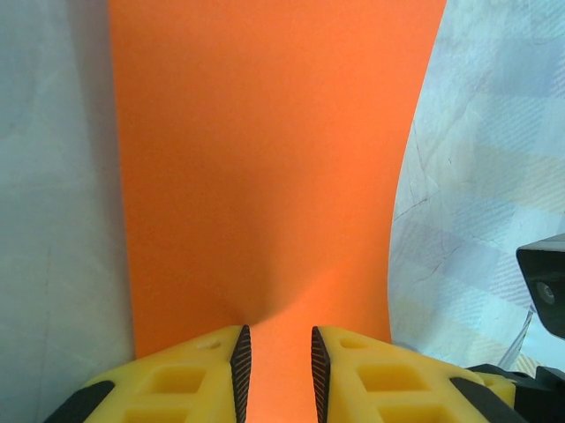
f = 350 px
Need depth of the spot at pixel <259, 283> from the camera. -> about 9.3cm
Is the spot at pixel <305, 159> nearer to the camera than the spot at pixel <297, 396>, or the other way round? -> the spot at pixel <305, 159>
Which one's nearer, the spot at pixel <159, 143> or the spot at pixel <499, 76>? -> the spot at pixel <159, 143>
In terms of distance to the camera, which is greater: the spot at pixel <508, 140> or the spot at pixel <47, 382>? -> the spot at pixel <508, 140>
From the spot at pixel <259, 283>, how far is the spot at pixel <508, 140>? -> about 19.5cm
